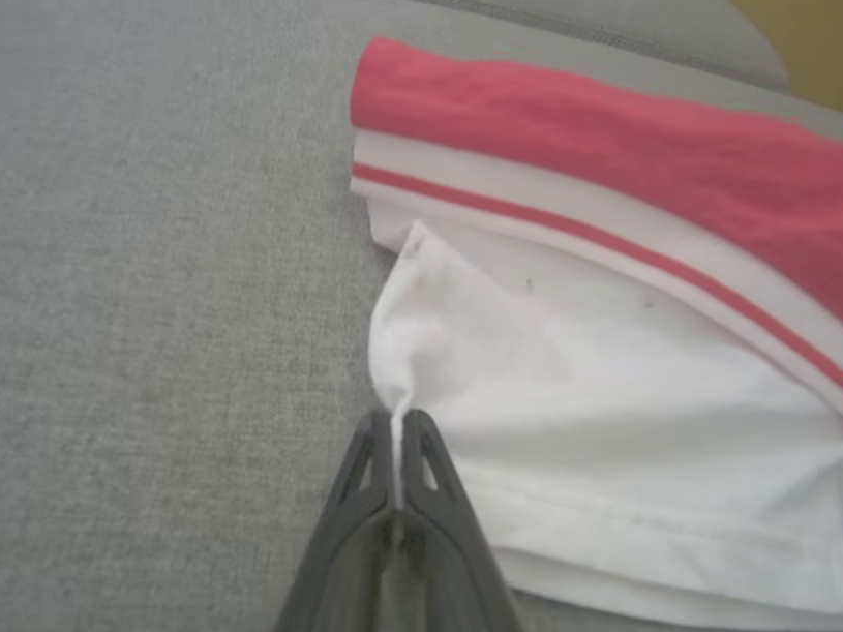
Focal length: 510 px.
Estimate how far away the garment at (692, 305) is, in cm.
12.4
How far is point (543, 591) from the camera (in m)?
0.106
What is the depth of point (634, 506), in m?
0.115
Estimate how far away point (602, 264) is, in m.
0.135
